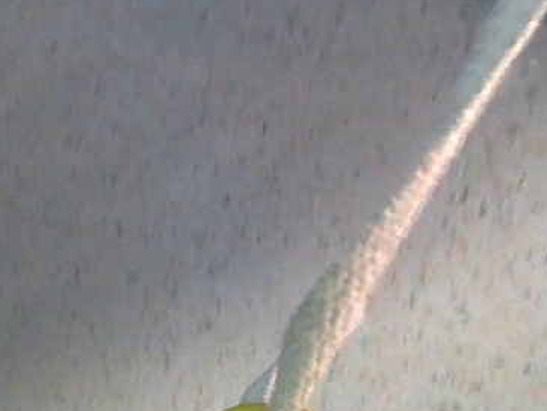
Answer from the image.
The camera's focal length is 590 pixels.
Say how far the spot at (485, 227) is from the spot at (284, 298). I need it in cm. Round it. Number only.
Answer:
8
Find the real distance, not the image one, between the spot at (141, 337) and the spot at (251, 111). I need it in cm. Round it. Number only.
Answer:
11
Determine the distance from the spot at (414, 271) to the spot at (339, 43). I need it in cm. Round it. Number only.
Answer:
10
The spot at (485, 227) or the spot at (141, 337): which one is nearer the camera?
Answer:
spot at (485, 227)
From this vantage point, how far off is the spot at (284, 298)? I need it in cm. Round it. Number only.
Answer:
24
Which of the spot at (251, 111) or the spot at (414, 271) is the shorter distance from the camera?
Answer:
spot at (414, 271)
